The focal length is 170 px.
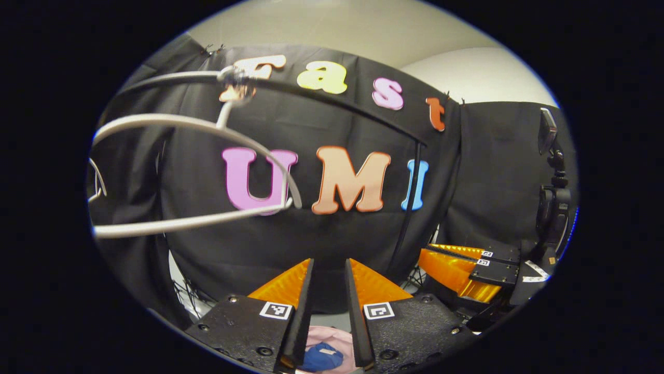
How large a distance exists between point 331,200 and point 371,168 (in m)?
0.22

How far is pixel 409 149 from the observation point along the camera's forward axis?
28.35 inches

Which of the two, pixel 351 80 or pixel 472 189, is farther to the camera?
pixel 472 189

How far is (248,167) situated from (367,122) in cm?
52.5

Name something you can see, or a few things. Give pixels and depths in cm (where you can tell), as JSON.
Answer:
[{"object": "bare white hanger", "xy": [192, 171]}, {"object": "dark rail", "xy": [332, 98], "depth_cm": 20.1}]

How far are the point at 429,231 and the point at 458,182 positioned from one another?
0.36m

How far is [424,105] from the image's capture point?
745 millimetres

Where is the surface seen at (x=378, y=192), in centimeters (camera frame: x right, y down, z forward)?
(19.8, 1.4, 69.0)

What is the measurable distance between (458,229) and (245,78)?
42.59 inches

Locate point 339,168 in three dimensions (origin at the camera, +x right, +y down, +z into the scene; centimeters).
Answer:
(2.4, -9.2, 61.7)

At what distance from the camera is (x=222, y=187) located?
55.1 cm

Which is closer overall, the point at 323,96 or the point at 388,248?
the point at 323,96

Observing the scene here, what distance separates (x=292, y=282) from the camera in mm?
102

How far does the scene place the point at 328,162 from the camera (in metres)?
0.60

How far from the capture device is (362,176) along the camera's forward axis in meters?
0.65

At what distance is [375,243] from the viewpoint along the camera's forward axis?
0.74 m

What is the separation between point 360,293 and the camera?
0.09m

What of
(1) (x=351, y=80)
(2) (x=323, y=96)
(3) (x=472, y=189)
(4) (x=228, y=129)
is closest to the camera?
(2) (x=323, y=96)
